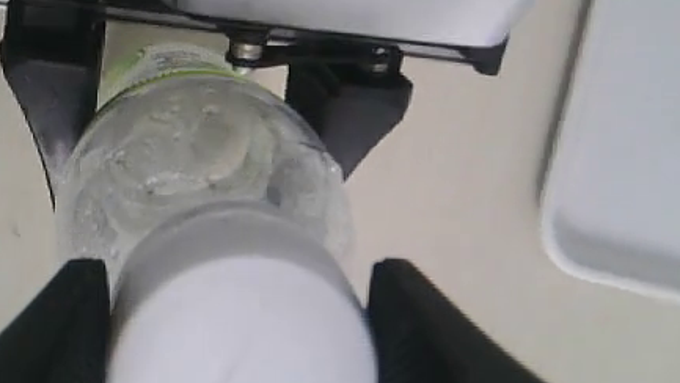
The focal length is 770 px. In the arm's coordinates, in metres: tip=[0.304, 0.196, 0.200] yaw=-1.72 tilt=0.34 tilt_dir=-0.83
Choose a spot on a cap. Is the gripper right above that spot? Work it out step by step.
Cap: pixel (242, 364)
Spot straight below the gripper: (116, 129)
Offset right in the image: about -0.004 m
Offset up in the image: about 0.001 m
Image right, in the arm's axes = (cos(yaw), sin(yaw)) = (cos(-1.72), sin(-1.72)) = (-0.149, -0.989)
Image up, in the arm's axes = (-sin(yaw), cos(yaw)) = (0.989, -0.149)
Move = offset right * image right + offset up * image up = -0.004 * (-0.149, -0.989) + 0.001 * (0.989, -0.149) = (0.002, 0.004) m
Target = tip + move = (0.304, 0.196) + (0.002, 0.004) = (0.306, 0.200) m
Length of the move = sqrt(0.002^2 + 0.004^2) = 0.004 m
Lined up (within 0.02 m)? 0.004 < 0.02, so yes
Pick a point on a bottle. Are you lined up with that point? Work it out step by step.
Bottle: pixel (200, 187)
Spot straight below the gripper: (116, 129)
Offset right in the image: about 0.000 m
Offset up in the image: about 0.014 m (measured in the arm's xy plane; from this camera angle, the point appears below the landing spot)
Image right, in the arm's axes = (cos(yaw), sin(yaw)) = (cos(-1.72), sin(-1.72)) = (-0.149, -0.989)
Image up, in the arm's axes = (-sin(yaw), cos(yaw)) = (0.989, -0.149)
Move = offset right * image right + offset up * image up = 0.000 * (-0.149, -0.989) + 0.014 * (0.989, -0.149) = (0.014, -0.002) m
Target = tip + move = (0.304, 0.196) + (0.014, -0.002) = (0.318, 0.194) m
Length of the move = sqrt(0.014^2 + (-0.002)^2) = 0.014 m
Lined up (within 0.02 m)? 0.014 < 0.02, so yes
